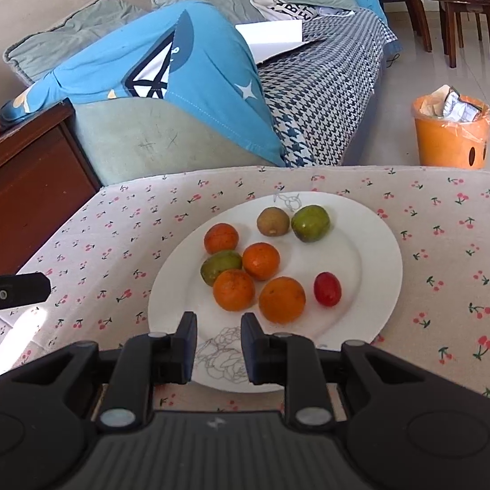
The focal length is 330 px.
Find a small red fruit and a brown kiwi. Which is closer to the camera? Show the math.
Small red fruit: at (327, 288), depth ≈ 21.5 cm
Brown kiwi: at (271, 221), depth ≈ 28.8 cm
Comparison: 21.5 < 28.8
Closer: small red fruit
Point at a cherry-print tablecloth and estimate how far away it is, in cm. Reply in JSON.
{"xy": [465, 289], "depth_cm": 18.6}
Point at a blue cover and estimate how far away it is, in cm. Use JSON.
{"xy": [175, 72], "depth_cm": 35.2}
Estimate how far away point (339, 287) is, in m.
0.215
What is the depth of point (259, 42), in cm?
93.5
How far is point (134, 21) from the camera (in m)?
0.346
